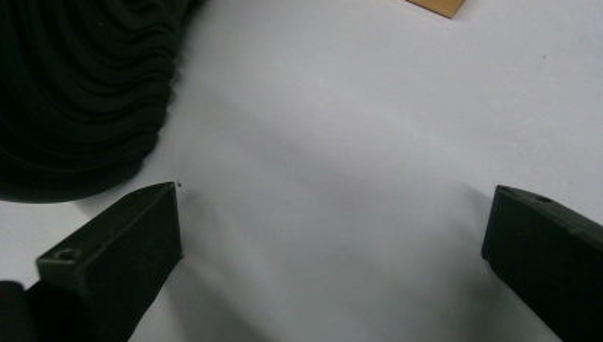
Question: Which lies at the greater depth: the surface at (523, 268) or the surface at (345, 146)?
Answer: Farther: the surface at (345, 146)

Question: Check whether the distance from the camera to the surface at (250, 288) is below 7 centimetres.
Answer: No

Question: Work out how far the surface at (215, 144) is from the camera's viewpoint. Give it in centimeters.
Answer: Estimated at 14.3 centimetres.

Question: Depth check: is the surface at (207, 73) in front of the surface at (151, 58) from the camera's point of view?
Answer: No

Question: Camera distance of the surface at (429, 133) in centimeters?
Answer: 13.4 centimetres from the camera.

